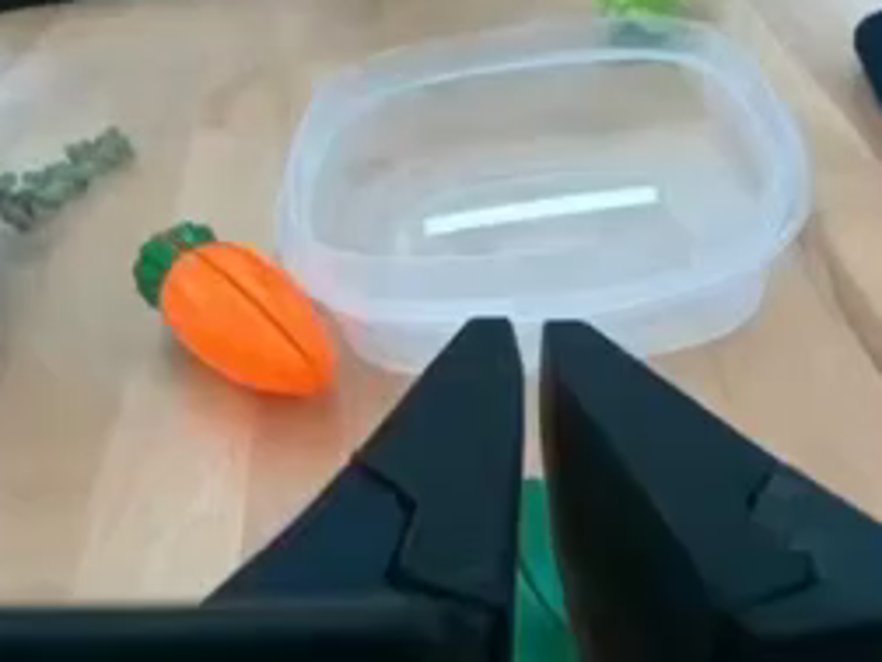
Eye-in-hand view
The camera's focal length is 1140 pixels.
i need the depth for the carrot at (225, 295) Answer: Maybe 14 in.
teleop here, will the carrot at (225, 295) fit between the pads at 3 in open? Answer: Yep.
